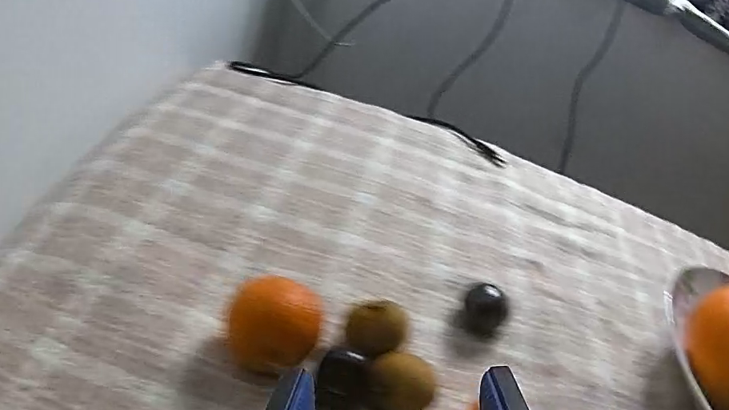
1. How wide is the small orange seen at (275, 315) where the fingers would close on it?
About 35 mm across.
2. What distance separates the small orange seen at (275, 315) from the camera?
Its depth is about 168 mm.
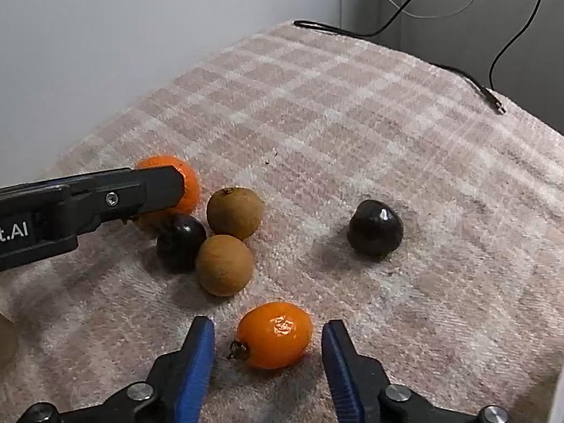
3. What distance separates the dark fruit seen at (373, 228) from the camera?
Its depth is about 142 mm.
